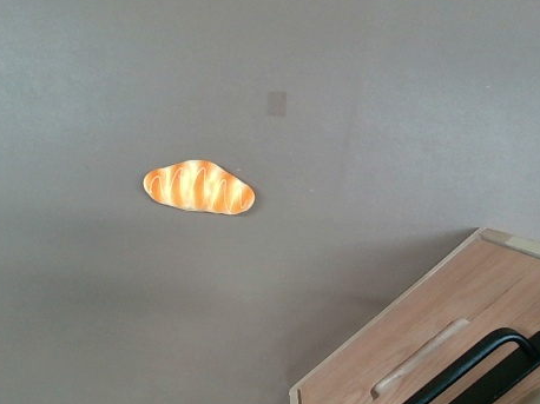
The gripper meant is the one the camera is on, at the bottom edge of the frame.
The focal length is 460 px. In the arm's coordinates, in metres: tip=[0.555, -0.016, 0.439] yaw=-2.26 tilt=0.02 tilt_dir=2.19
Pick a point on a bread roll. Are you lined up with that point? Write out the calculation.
Bread roll: pixel (197, 187)
Going straight down, the gripper lands at: (261, 229)
Gap right in the picture ≈ -0.076 m
Gap up in the picture ≈ 0.056 m
Picture right, in the arm's axes = (cos(yaw), sin(yaw)) = (cos(-2.26), sin(-2.26)) = (-0.636, -0.772)
Picture up, in the arm's axes = (-sin(yaw), cos(yaw)) = (0.772, -0.636)
Move = gap right * picture right + gap up * picture up = -0.076 * (-0.636, -0.772) + 0.056 * (0.772, -0.636) = (0.092, 0.023) m
New position = tip + move = (0.555, -0.016) + (0.092, 0.023) = (0.647, 0.007) m
Distance to move = sqrt(0.092^2 + 0.023^2) = 0.095 m
Lined up (within 0.02 m)? 0.095 >= 0.02, so no
